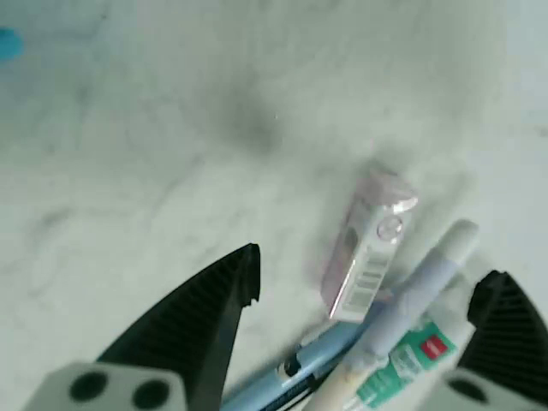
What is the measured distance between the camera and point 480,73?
7.44 inches

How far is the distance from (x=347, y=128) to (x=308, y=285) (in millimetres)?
90

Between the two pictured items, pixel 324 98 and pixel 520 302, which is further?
pixel 324 98

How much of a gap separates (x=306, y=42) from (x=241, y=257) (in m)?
0.101

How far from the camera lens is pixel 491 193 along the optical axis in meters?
0.219

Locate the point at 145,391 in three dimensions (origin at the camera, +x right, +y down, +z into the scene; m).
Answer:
(-0.026, 0.035, 0.073)

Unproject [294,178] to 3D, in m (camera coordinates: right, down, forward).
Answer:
(0.006, -0.014, 0.193)

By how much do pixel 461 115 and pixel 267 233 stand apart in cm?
11.5

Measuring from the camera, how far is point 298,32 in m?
0.167

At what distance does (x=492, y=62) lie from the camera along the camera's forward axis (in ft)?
0.616

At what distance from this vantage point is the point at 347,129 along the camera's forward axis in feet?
0.618

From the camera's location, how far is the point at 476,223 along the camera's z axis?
22.4 cm

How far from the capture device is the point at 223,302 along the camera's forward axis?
0.108 metres

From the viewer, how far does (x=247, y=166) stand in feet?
0.609

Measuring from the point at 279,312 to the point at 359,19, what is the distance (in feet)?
0.512

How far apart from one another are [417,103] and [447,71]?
0.019 meters

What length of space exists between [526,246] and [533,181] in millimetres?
42

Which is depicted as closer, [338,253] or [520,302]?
[520,302]

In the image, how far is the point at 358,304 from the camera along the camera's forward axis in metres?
0.208

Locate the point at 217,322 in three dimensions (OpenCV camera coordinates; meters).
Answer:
(-0.017, 0.030, 0.100)
